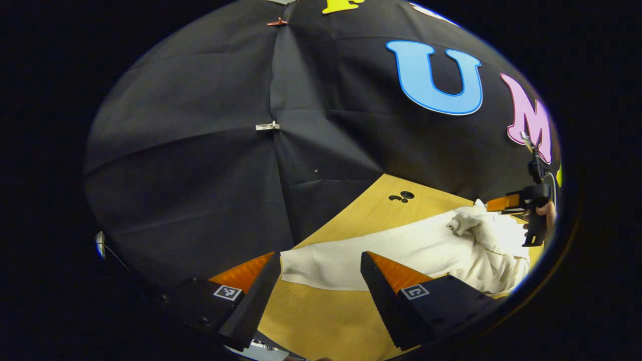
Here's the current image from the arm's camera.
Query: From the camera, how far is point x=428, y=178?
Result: Somewhere near 54.5 cm.
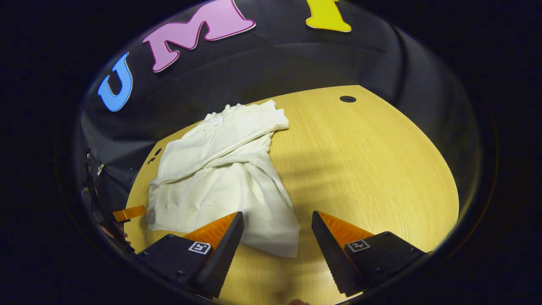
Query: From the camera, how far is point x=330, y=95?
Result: Somewhere near 41.4 cm.
